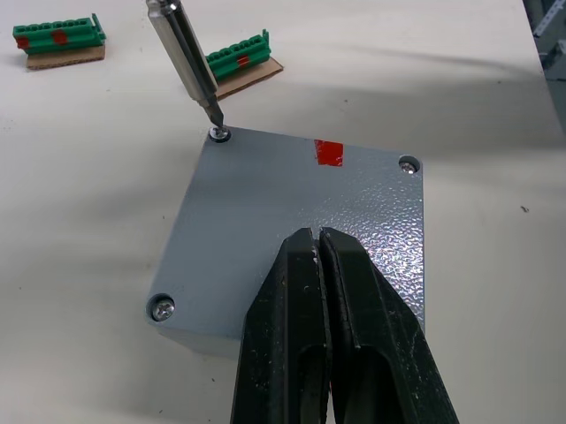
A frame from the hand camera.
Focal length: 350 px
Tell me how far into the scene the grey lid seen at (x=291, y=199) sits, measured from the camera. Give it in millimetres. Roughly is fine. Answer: Around 105 mm.
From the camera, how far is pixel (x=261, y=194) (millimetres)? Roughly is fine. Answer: Around 105 mm.
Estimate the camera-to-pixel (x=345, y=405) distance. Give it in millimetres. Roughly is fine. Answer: Around 62 mm.
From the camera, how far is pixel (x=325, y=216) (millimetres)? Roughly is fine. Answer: Around 103 mm.
